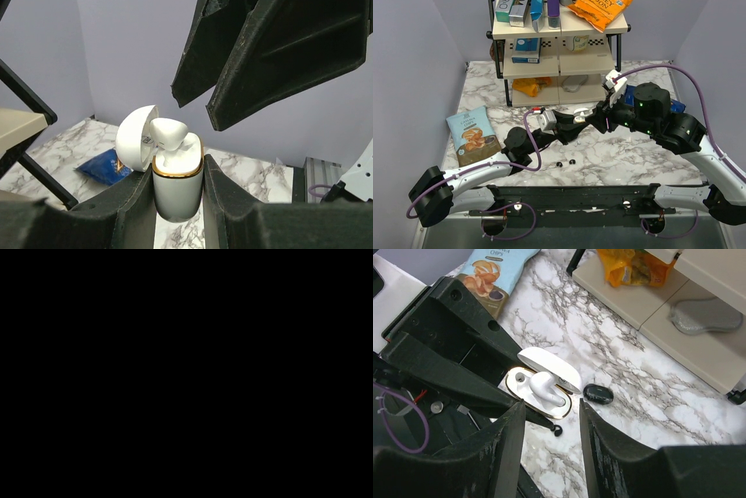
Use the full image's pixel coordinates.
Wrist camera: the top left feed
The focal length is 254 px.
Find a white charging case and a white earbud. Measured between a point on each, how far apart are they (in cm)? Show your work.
White charging case: at (177, 187), depth ≈ 10.2 cm
White earbud: at (169, 133), depth ≈ 11.4 cm
Offset across the image ≈ 2.2 cm
Depth offset = 11.4 − 10.2 = 1.2 cm
Total distance = √(offset across the image² + depth offset²) = √(2.2² + 1.2²) = 2.5 cm
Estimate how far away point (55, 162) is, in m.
0.674
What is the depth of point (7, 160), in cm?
50.1
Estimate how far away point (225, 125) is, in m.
0.118
